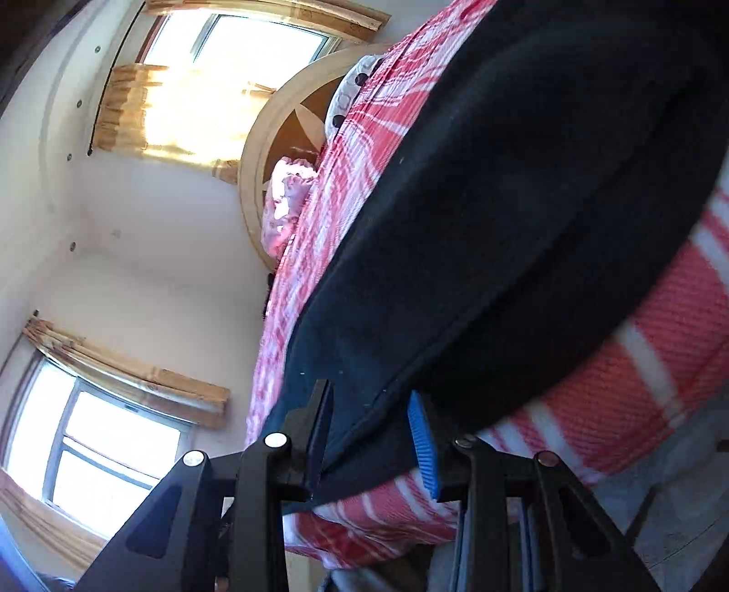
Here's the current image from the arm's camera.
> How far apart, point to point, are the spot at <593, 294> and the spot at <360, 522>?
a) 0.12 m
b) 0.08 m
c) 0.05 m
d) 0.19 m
d) 0.19 m
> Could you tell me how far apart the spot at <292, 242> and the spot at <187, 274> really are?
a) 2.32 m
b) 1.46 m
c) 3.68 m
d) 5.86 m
b) 1.46 m
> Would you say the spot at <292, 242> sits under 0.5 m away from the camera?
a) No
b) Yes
a) No
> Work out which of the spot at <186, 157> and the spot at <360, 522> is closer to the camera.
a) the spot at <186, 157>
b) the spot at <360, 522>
b) the spot at <360, 522>
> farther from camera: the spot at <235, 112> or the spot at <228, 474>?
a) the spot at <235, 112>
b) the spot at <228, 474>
a) the spot at <235, 112>
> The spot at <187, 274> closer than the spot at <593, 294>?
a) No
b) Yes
a) No
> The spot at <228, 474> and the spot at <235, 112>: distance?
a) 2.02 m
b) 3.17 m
a) 2.02 m
